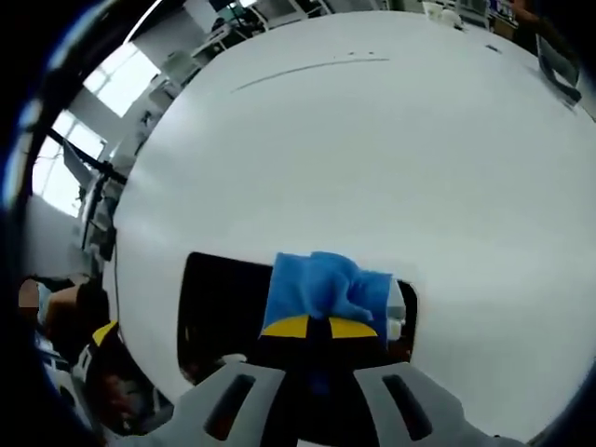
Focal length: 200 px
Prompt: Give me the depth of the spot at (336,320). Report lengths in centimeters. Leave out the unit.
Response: 9.4

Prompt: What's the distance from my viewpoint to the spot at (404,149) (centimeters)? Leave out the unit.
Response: 15.5

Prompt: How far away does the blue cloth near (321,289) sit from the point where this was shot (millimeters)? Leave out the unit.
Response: 108

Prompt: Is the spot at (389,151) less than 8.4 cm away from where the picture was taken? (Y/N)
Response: N.

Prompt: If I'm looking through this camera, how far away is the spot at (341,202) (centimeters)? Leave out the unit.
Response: 15.8

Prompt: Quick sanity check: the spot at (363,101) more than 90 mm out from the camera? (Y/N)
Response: Y.

